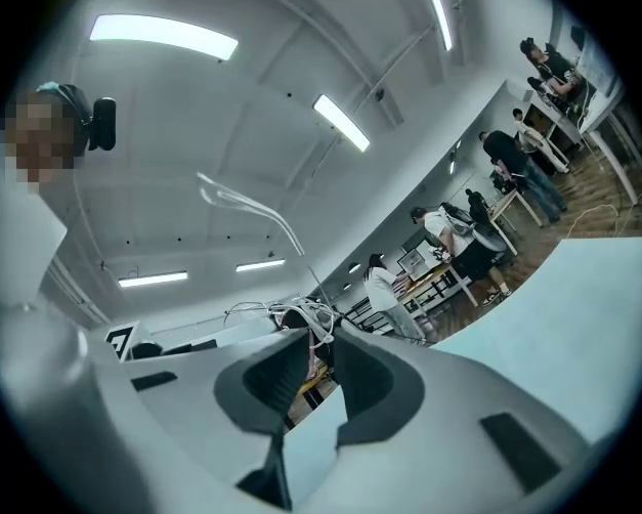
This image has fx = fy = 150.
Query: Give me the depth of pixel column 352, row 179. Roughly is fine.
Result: 3.4 metres.
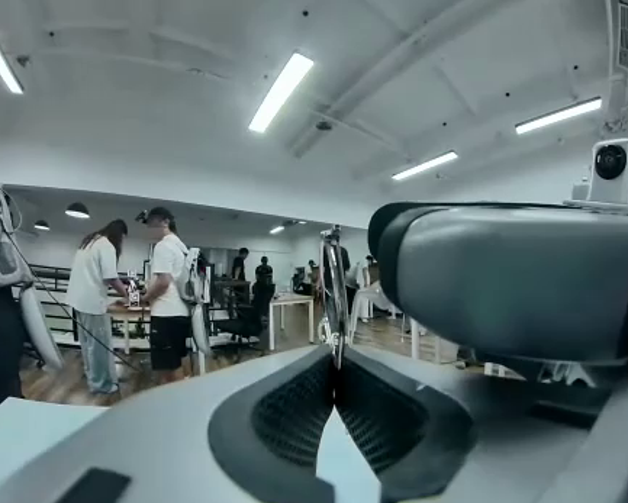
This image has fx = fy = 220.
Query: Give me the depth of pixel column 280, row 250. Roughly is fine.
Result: 5.3 metres.
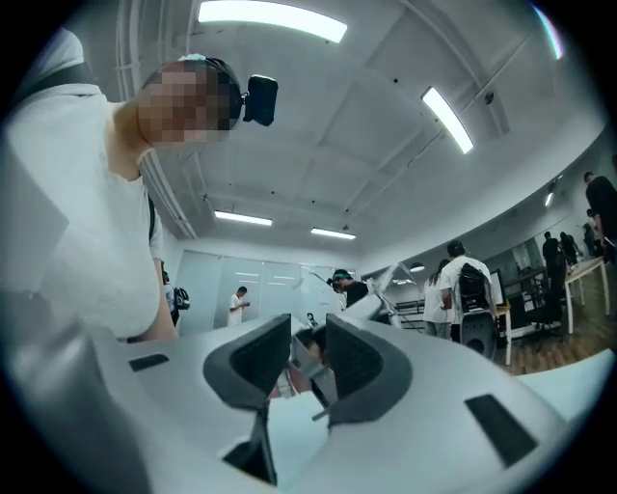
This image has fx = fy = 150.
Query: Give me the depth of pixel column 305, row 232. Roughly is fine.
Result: 4.7 metres.
